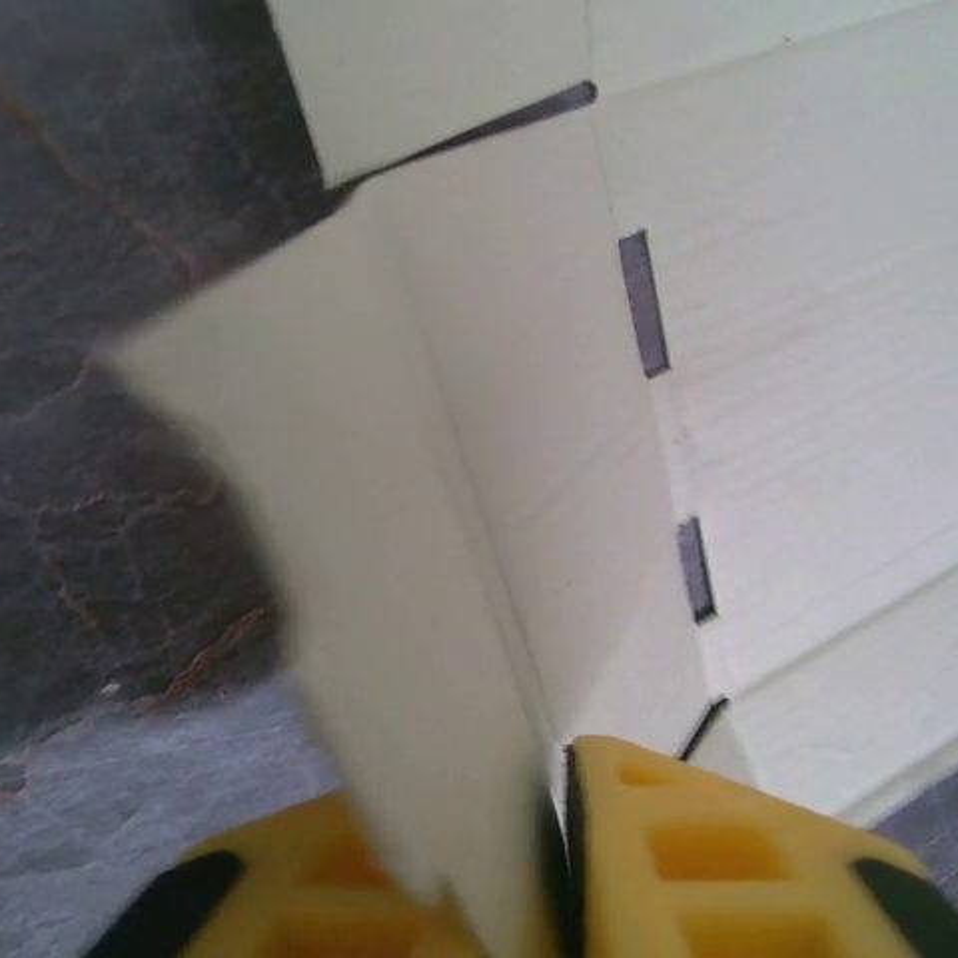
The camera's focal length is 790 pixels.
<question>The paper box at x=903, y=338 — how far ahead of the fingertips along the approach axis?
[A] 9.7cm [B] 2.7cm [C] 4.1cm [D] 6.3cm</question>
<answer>D</answer>
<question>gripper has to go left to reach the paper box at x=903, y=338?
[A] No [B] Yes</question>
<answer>A</answer>
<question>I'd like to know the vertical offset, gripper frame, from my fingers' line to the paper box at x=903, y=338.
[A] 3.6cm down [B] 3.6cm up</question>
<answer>B</answer>
